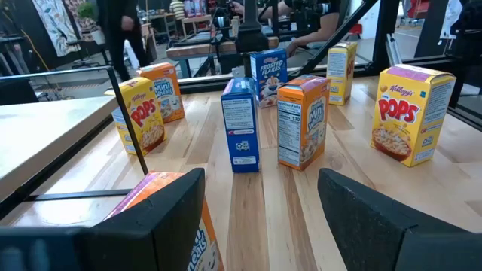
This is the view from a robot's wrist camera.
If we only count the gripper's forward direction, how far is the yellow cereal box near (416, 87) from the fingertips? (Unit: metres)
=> 0.206
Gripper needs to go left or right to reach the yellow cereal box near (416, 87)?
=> right
